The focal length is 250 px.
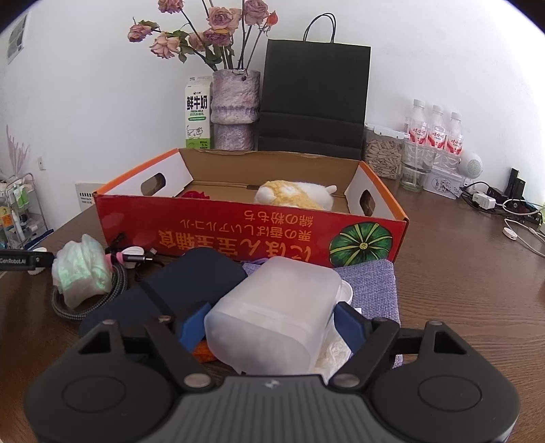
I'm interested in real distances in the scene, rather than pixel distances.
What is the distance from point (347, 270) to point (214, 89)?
58.7 centimetres

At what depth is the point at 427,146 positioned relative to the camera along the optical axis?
56.0cm

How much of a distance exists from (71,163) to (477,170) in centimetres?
165.4

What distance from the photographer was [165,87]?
0.67m

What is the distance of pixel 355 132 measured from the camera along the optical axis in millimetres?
538

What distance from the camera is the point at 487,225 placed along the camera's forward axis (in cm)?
40.9

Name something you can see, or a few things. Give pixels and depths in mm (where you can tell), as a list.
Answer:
- frosted translucent plastic container [276,310]
- yellow-and-white plush toy [292,196]: 280 mm
- open red-and-orange cardboard box [245,234]: 238 mm

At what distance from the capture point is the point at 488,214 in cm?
46.8

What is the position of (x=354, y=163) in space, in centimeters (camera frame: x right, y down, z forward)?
(13.8, -14.1, 39.8)

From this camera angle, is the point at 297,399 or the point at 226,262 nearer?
the point at 297,399

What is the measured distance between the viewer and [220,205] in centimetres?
22.2

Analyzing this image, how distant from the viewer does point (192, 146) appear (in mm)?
667

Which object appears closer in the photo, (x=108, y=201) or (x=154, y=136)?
(x=108, y=201)

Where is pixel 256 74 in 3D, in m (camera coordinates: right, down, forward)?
(-0.043, -0.441, 0.544)

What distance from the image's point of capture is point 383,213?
0.26 metres

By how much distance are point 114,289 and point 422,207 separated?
52.6 cm

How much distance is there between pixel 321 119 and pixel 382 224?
0.44 m

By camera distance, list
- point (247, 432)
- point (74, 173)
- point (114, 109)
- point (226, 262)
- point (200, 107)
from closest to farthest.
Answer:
point (247, 432) → point (226, 262) → point (200, 107) → point (114, 109) → point (74, 173)
